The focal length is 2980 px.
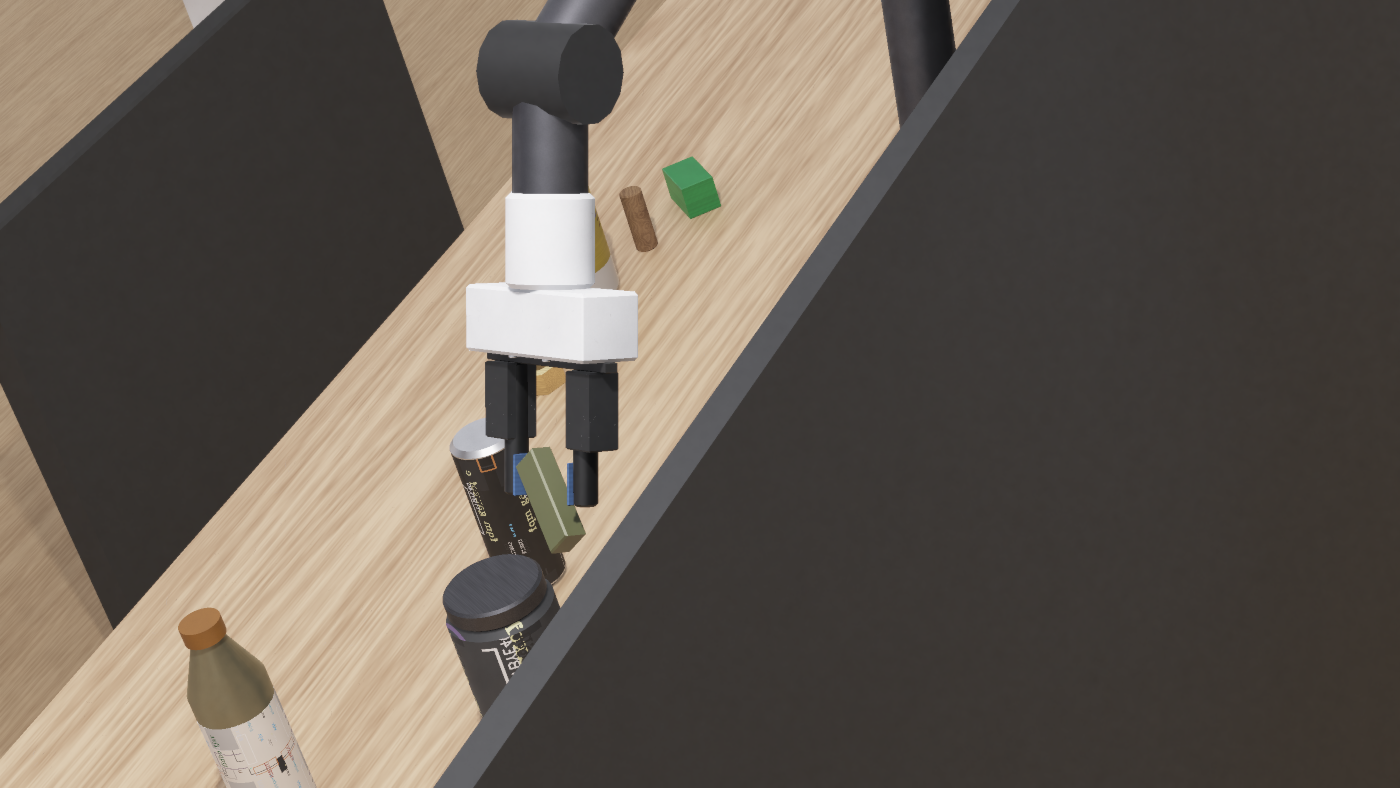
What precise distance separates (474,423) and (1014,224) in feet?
1.773

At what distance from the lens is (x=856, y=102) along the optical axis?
9.261 ft

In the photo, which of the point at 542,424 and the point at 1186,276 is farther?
the point at 542,424

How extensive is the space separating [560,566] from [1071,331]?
50.7cm

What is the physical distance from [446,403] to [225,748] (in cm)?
57.0

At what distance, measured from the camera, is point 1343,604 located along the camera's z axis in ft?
8.122

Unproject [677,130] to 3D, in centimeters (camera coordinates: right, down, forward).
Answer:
(-2.2, -25.5, 287.6)

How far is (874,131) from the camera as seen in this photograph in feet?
9.059

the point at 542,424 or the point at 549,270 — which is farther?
the point at 542,424

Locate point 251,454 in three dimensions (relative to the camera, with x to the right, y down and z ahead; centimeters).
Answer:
(-55.6, 7.5, 369.1)

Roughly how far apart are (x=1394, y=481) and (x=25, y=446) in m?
2.264

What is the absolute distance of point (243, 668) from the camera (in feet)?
6.630

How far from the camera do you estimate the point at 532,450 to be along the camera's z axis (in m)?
1.745

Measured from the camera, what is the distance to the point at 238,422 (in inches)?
144.40

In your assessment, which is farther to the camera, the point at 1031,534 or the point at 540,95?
the point at 1031,534

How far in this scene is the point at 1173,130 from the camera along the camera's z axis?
2.099m

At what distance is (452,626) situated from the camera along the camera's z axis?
2.025m
